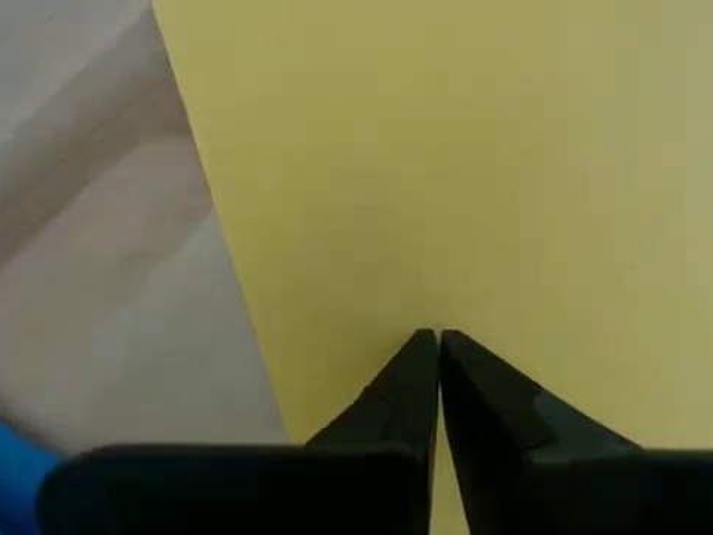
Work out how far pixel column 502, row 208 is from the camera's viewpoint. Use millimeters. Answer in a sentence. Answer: Measured from the camera, pixel column 502, row 208 is 116 millimeters away.
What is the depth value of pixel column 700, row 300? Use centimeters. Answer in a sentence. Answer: In camera coordinates, pixel column 700, row 300 has a depth of 11.8 centimeters.
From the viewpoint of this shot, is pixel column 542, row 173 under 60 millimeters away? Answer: no
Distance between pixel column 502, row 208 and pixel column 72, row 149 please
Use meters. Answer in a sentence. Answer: Measured in 3D, the distance from pixel column 502, row 208 to pixel column 72, row 149 is 0.103 meters.
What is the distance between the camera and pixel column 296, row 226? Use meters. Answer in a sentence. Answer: Seen from the camera, pixel column 296, row 226 lies at a depth of 0.113 meters.
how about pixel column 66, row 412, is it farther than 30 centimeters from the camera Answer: no
